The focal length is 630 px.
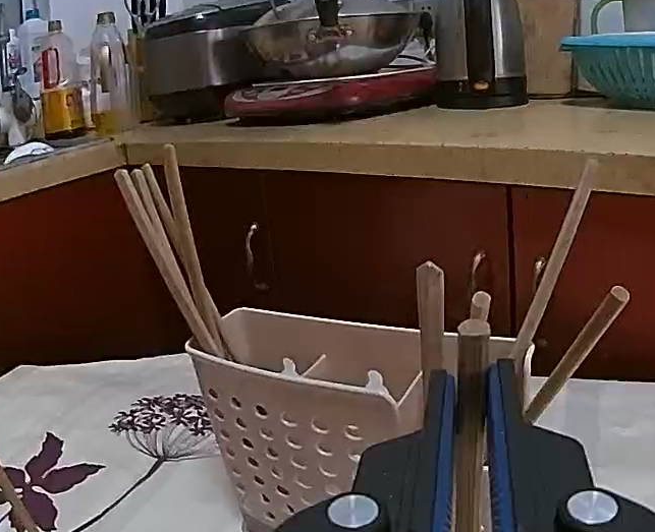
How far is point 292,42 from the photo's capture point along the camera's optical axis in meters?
0.97

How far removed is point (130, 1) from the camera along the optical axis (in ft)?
4.26

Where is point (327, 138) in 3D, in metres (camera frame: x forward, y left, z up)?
(0.766, 0.002, 0.156)

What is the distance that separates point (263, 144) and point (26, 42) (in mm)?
936

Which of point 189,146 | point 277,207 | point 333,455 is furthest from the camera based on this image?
point 189,146

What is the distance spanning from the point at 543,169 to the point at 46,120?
117.4cm

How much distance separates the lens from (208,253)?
0.99 metres

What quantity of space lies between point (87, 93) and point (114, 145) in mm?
414

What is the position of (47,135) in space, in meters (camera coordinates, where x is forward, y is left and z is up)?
(1.335, 0.666, 0.286)

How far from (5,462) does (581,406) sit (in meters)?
0.52

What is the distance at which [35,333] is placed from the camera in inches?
38.05

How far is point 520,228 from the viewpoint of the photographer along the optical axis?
0.62 m

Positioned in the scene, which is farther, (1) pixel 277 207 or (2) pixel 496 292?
(1) pixel 277 207

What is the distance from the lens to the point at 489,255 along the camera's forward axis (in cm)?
65.9

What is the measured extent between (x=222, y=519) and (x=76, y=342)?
71.8 centimetres

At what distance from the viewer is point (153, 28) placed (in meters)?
1.16

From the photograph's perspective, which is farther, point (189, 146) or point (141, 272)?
point (141, 272)

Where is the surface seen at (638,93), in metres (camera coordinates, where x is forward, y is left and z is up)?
(0.772, -0.428, 0.244)

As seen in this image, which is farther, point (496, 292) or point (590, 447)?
point (496, 292)

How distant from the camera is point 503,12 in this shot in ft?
2.82

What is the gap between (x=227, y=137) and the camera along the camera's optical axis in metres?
0.92

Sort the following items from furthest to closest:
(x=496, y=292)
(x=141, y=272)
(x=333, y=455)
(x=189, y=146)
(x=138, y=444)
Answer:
1. (x=141, y=272)
2. (x=189, y=146)
3. (x=496, y=292)
4. (x=138, y=444)
5. (x=333, y=455)
